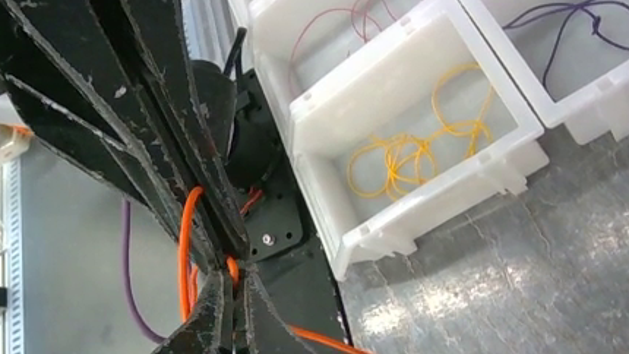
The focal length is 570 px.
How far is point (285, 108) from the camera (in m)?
0.500
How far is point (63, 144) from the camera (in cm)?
17.2
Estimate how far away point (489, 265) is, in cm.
40.4
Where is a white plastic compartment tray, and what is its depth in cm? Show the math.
Position in the image: (379, 92)
Edge pixels: (355, 52), (448, 218)
Size in pixels = √((448 − 355)² + (218 − 52)²) = 190 px
Actual size ≈ 13.8 cm
Depth = focal length × actual size / size in pixels = 570 × 13.8 / 190 = 41.4 cm
